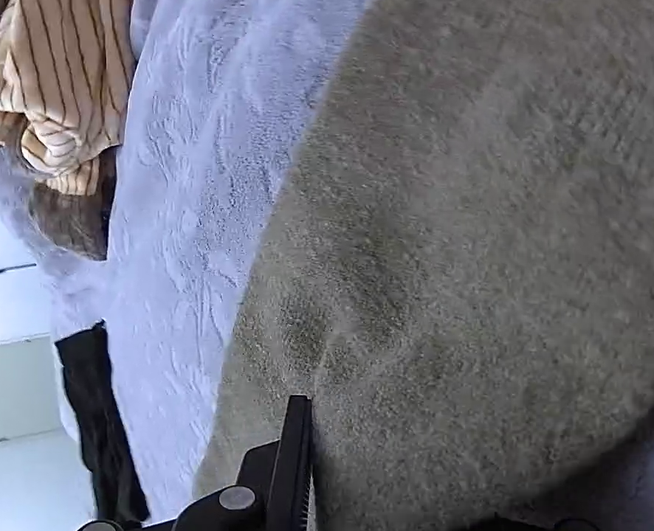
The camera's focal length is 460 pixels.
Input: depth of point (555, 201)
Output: Approx. 6.3 cm.
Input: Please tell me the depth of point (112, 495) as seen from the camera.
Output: Approx. 69.5 cm.
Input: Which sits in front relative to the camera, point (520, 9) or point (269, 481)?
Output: Point (520, 9).
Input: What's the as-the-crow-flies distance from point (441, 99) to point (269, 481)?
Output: Approx. 8.2 cm.
